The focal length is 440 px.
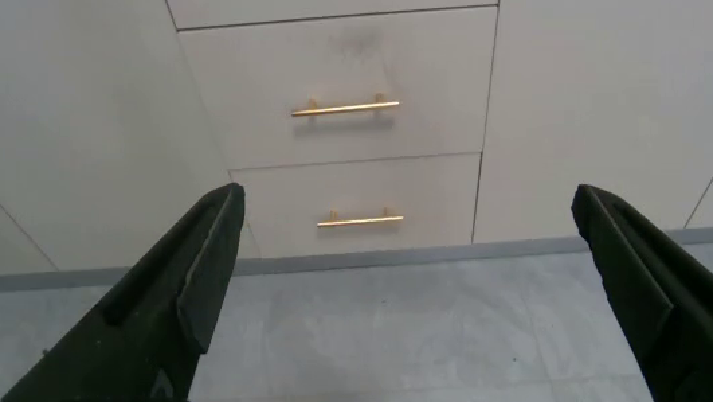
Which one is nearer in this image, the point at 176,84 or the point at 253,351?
the point at 176,84

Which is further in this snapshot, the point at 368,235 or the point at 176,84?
the point at 368,235

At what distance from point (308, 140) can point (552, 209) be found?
441mm

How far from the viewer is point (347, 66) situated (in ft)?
1.83

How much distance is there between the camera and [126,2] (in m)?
0.51

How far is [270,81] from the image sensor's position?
0.57m

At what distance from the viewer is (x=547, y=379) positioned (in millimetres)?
714

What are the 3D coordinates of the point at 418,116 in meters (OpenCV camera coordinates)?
(0.087, -0.118, 0.612)

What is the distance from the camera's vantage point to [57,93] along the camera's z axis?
1.927ft

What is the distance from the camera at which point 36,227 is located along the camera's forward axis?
0.78m

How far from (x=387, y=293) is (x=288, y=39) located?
20.13 inches

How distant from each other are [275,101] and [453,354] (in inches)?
20.29

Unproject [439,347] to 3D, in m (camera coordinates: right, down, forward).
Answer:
(0.148, 0.261, 0.769)

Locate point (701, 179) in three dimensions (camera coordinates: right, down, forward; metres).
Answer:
(0.586, -0.037, 0.711)

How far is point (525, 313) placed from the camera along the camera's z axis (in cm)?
79.4

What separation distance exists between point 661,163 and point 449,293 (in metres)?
0.42

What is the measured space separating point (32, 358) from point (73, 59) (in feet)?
2.07

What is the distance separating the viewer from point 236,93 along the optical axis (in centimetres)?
58.5

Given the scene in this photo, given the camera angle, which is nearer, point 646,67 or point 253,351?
point 646,67

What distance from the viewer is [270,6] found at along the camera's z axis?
50.6cm

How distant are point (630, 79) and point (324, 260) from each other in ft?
1.98
